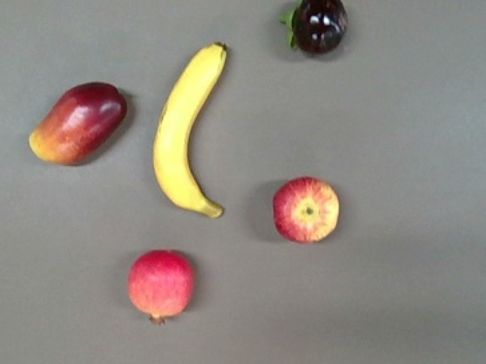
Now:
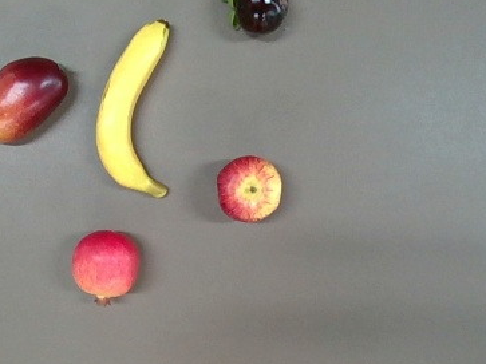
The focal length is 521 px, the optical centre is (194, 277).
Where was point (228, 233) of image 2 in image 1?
[283, 253]
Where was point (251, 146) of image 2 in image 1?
[308, 166]
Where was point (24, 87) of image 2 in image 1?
[85, 112]
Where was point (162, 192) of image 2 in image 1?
[218, 212]
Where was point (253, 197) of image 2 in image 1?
[310, 218]
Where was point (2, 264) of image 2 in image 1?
[60, 281]
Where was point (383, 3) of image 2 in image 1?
[447, 18]
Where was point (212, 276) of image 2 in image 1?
[266, 295]
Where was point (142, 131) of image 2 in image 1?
[198, 152]
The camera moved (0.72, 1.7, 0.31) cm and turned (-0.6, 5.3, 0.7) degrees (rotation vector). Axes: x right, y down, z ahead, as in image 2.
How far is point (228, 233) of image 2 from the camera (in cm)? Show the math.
Same point in image 1: (283, 253)
Lens distortion: small
Without the rotation = (283, 253) rotated by (0.6, -5.3, -0.7) degrees = (234, 247)
Shift in y = 247 - 233 = 14 px
Pixels from centre = 247 - 277 = -30 px
Depth = (focal length * move down - pixels from centre * move ahead) / shift = (521 * 1.7 - (-30) * 0.31) / 14 = (885.7 - (-9.3)) / 14 = 895 / 14 = 63.9 cm
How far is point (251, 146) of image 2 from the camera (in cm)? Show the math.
Same point in image 1: (308, 166)
Lens distortion: small
Without the rotation = (308, 166) rotated by (0.6, -5.3, -0.7) degrees = (257, 161)
Shift in y = 161 - 146 = 15 px
Pixels from centre = 161 - 277 = -116 px
Depth = (focal length * move down - pixels from centre * move ahead) / shift = (521 * 1.7 - (-116) * 0.31) / 15 = (885.7 - (-35.96)) / 15 = 921.66 / 15 = 61.4 cm
